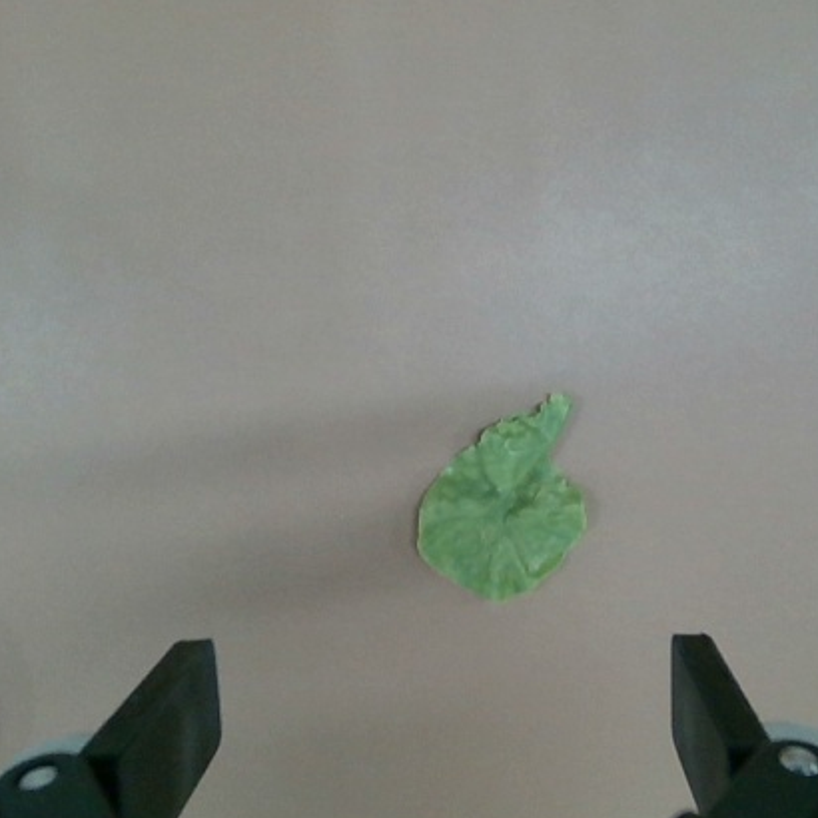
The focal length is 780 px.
The side offset from the fingertips to the crinkled leaf at (503, 517) works out to 2cm to the right.
For the fingertips to be even with the crinkled leaf at (503, 517), the arm must advance 36cm.
